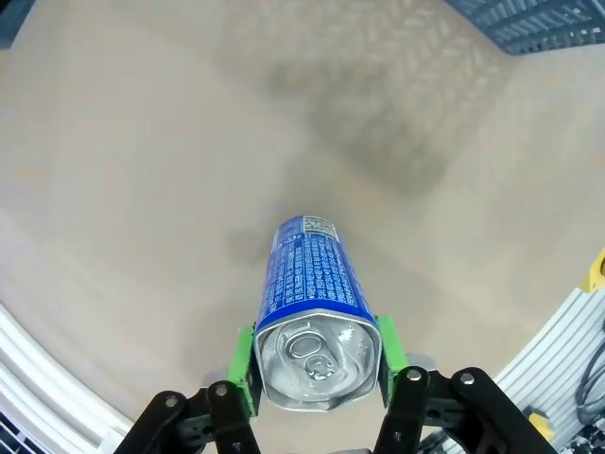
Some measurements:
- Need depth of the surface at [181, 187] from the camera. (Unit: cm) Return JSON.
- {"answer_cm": 24.2}
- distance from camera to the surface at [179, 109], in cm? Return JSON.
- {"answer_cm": 22.5}
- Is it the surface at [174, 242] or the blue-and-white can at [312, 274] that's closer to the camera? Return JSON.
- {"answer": "blue-and-white can at [312, 274]"}
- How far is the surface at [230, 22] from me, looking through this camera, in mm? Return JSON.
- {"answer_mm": 205}
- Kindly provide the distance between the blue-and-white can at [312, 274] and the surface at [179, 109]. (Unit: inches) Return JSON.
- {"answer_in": 6.7}
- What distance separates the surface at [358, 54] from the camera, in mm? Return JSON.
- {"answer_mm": 212}
